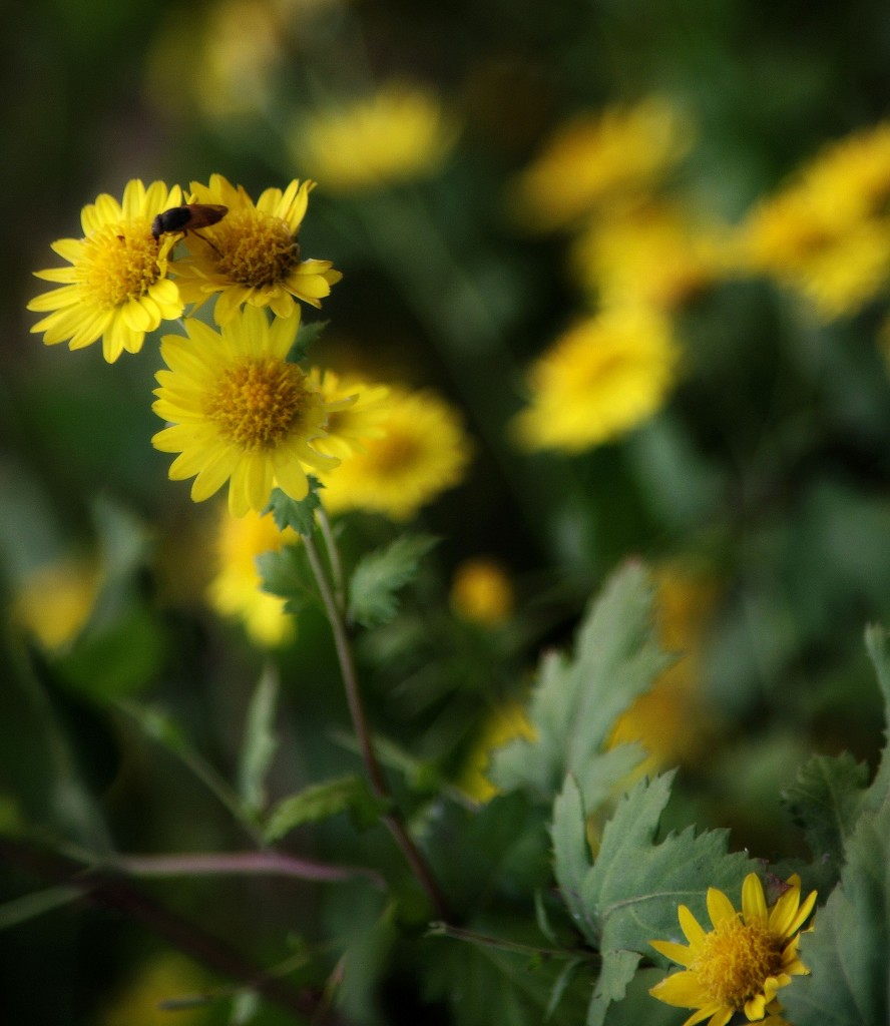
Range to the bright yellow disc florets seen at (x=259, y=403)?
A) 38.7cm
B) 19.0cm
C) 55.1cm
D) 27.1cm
B) 19.0cm
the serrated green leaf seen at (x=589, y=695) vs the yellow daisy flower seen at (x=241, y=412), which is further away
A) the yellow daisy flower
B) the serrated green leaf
B) the serrated green leaf
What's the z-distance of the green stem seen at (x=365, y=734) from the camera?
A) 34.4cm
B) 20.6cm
B) 20.6cm
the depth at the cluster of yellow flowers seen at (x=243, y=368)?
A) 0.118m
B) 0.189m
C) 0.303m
B) 0.189m
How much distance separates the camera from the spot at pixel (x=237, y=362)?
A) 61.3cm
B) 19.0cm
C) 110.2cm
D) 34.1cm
B) 19.0cm
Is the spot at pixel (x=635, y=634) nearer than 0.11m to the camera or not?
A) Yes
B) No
B) No
